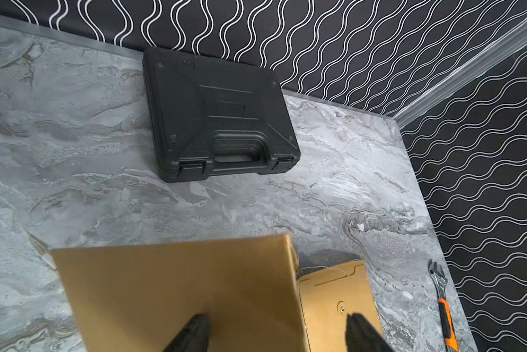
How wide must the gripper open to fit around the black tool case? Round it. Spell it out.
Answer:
twenty-two centimetres
